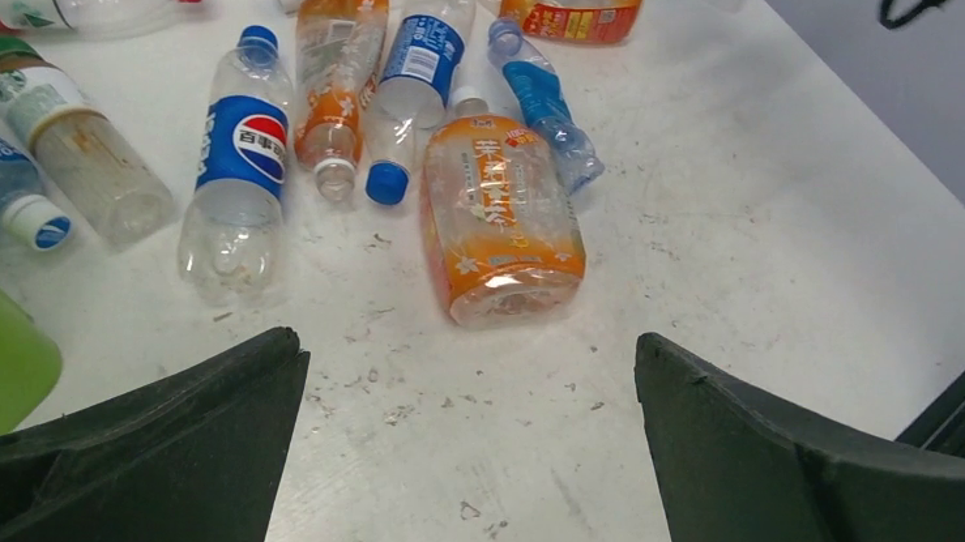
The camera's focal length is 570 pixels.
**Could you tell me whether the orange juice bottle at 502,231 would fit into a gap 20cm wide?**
Yes.

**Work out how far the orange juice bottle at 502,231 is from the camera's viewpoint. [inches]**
Close to 15.2in.

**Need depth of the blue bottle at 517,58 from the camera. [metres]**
0.511m or so.

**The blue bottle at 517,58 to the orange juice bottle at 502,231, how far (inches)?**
roughly 8.2in

